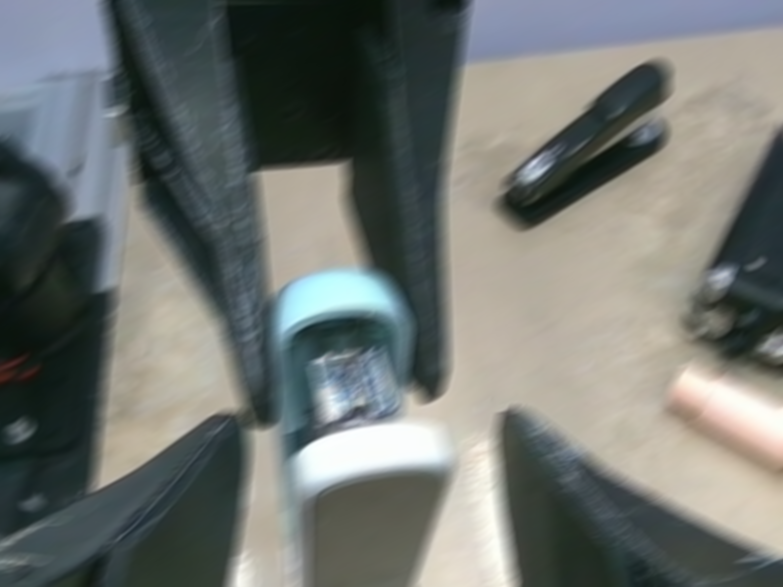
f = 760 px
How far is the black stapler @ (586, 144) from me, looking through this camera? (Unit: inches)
Approx. 21.7 inches
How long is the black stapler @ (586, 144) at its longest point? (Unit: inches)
Approx. 5.9 inches
